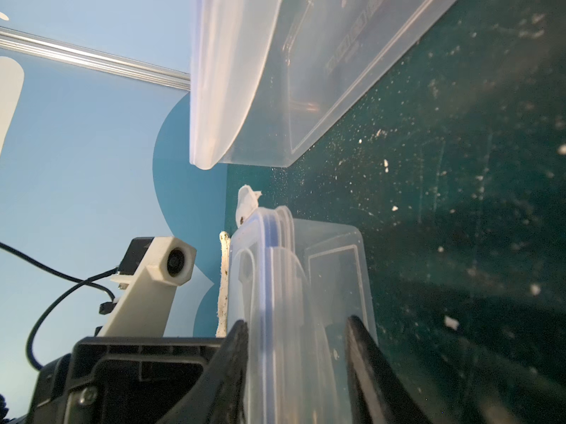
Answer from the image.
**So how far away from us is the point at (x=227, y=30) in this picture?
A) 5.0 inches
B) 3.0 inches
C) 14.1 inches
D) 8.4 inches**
B)

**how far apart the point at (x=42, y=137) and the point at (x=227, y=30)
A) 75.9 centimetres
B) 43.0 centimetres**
A)

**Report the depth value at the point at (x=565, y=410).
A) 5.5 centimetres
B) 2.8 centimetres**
A)

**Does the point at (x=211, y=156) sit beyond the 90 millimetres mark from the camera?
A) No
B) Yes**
B)

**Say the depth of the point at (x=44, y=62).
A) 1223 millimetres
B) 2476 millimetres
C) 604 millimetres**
C)

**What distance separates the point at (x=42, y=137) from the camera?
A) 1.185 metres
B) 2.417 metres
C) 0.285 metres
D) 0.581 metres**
D)

